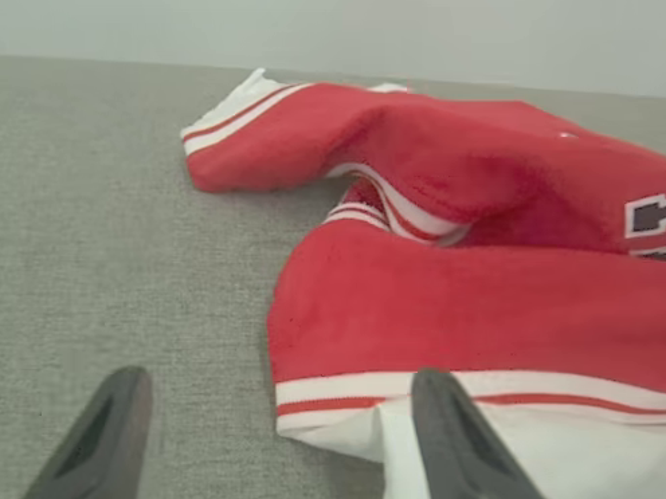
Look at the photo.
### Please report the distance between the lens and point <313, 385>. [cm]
Estimated at 18.4 cm.

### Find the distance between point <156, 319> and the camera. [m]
Approximately 0.208 m.

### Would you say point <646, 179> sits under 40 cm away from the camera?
Yep

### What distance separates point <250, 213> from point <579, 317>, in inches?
About 5.0 in apart.

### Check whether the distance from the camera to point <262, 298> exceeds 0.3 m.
Nope

